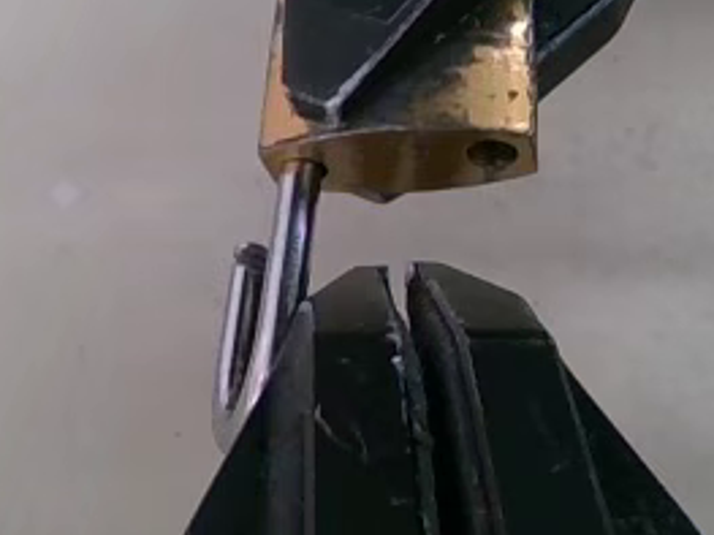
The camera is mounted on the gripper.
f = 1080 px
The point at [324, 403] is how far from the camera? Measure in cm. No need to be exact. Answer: The camera is separated from the point at [324, 403] by 7 centimetres.
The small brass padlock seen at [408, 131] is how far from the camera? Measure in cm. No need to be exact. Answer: The camera is separated from the small brass padlock seen at [408, 131] by 9 centimetres.
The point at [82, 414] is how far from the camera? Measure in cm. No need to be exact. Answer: The camera is separated from the point at [82, 414] by 18 centimetres.
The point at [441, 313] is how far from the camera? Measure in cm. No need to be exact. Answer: The camera is separated from the point at [441, 313] by 9 centimetres.
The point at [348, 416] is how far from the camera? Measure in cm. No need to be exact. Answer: The camera is separated from the point at [348, 416] by 7 centimetres.
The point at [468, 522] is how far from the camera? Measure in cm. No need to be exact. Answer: The camera is separated from the point at [468, 522] by 7 centimetres.
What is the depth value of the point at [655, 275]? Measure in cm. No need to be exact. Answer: The distance between the camera and the point at [655, 275] comes out to 20 centimetres.
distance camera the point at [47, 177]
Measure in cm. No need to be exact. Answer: The camera is separated from the point at [47, 177] by 21 centimetres.
